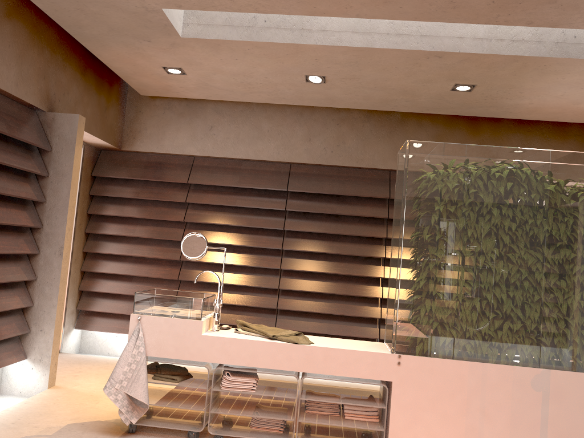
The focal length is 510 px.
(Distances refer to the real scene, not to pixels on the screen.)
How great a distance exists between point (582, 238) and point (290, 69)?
90.5 inches

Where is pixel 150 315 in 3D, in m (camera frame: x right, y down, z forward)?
(-0.82, 0.56, 2.92)

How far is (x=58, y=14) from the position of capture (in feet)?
10.6

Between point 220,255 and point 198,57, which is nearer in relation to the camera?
point 198,57

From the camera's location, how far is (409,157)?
2.87 meters

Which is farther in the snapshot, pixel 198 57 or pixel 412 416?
pixel 198 57

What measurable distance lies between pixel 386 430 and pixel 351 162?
2716 mm

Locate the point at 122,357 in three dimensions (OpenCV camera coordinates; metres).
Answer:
(-0.95, 0.77, 2.82)

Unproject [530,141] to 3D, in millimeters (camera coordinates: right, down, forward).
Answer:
(2277, -743, 4825)

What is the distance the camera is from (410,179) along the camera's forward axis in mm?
2857

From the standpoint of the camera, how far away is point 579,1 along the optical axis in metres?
2.55

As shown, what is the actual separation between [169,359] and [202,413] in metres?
0.46

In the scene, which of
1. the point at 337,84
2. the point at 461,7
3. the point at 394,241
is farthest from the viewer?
the point at 337,84

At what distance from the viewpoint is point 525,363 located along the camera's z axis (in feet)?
8.99

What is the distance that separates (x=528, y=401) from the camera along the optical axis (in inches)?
107

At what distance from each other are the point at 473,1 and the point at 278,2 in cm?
105

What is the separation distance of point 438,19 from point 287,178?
2.38m

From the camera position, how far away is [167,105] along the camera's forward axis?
5.11 m

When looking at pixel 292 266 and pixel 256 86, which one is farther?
pixel 292 266

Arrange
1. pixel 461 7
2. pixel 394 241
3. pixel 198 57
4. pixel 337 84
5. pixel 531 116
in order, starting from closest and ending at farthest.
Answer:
pixel 461 7
pixel 394 241
pixel 198 57
pixel 337 84
pixel 531 116

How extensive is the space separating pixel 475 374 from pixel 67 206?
116 inches

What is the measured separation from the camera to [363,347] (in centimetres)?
292

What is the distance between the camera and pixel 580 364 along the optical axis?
8.93ft
